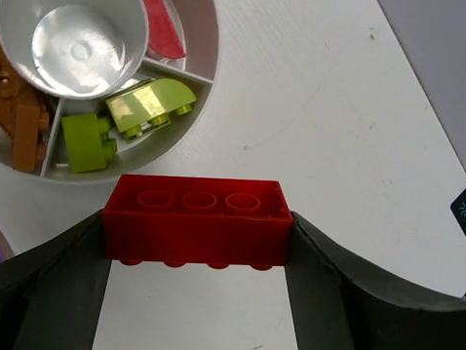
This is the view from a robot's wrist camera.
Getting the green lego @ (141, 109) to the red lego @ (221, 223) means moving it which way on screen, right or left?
right
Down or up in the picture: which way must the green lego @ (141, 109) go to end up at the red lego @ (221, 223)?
down
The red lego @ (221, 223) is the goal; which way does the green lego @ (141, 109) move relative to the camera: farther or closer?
closer
